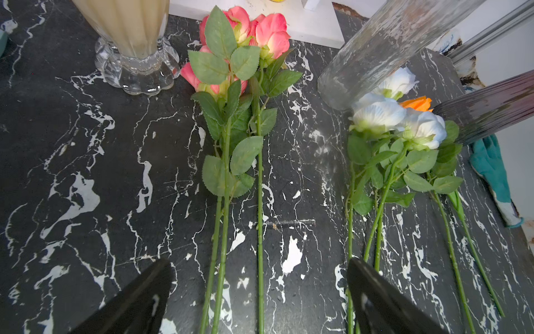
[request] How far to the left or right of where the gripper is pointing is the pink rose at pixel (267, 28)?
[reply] 0.010 m to the right
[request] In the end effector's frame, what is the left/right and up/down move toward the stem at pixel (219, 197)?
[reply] 0.047 m to the left, 0.039 m down
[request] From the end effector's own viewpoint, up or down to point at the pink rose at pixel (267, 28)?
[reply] Up
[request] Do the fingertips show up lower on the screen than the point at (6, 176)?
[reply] Yes
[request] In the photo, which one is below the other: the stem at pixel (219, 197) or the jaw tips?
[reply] The jaw tips
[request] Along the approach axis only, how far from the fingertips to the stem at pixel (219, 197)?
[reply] 0.109 m
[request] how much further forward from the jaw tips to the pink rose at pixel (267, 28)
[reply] 0.254 m
